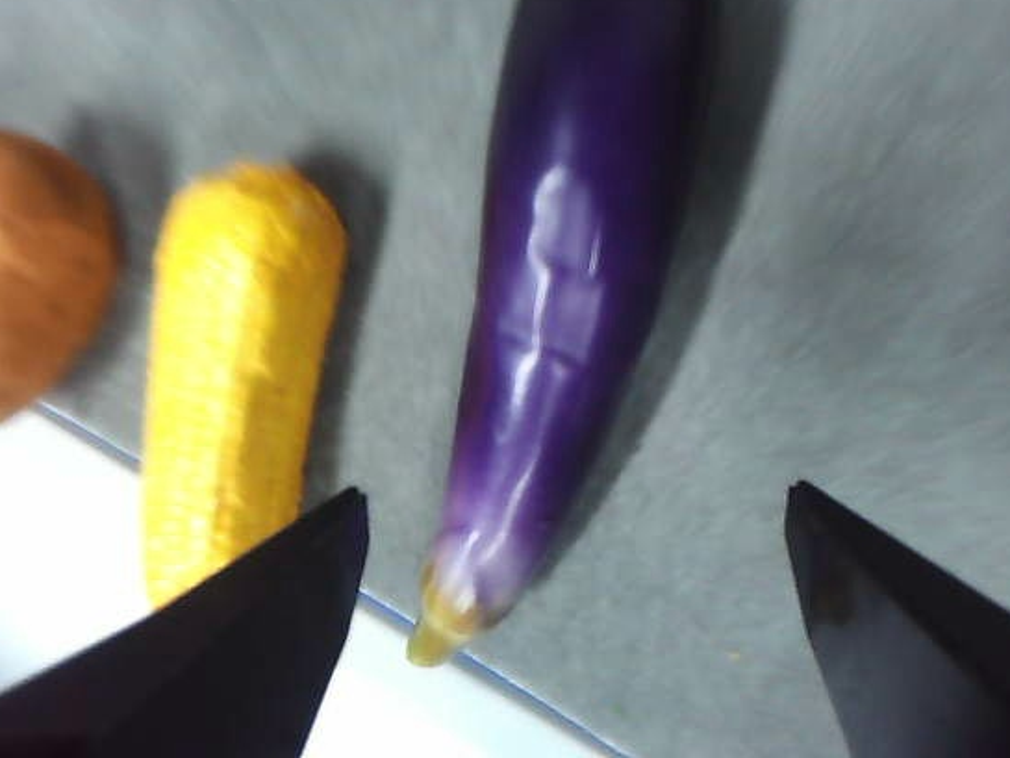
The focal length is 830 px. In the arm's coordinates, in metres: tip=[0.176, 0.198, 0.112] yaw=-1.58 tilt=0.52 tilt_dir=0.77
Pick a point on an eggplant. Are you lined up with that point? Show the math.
Eggplant: at (608, 43)
Going straight down, the gripper lands at: (715, 428)
Gap right in the picture ≈ -0.015 m
Gap up in the picture ≈ 0.086 m
Picture right, in the arm's axes = (cos(yaw), sin(yaw)) = (cos(-1.58), sin(-1.58)) = (-0.009, -1.000)
Picture up, in the arm's axes = (-sin(yaw), cos(yaw)) = (1.000, -0.009)
Move = gap right × picture right + gap up × picture up = -0.015 × (-0.009, -1.000) + 0.086 × (1.000, -0.009) = (0.086, 0.014) m
Goal = tip + move = (0.176, 0.198) + (0.086, 0.014) = (0.262, 0.212) m
Distance to move = √(0.086² + 0.014²) = 0.087 m
Lined up (within 0.02 m)? 0.087 ≥ 0.02, so no
